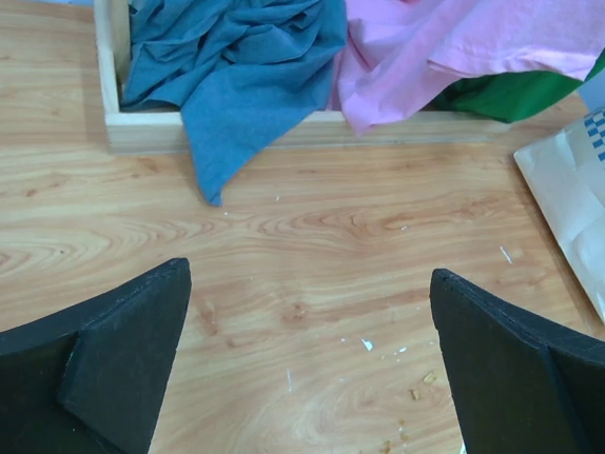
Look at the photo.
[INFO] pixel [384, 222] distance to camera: 20.2 inches.
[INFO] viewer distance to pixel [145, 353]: 4.4 inches.
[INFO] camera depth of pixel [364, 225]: 19.7 inches.
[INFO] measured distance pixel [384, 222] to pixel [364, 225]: 1.2 inches.
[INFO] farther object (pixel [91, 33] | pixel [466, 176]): Pixel [466, 176].
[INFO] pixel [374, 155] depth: 21.9 inches.
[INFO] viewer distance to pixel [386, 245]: 19.6 inches.
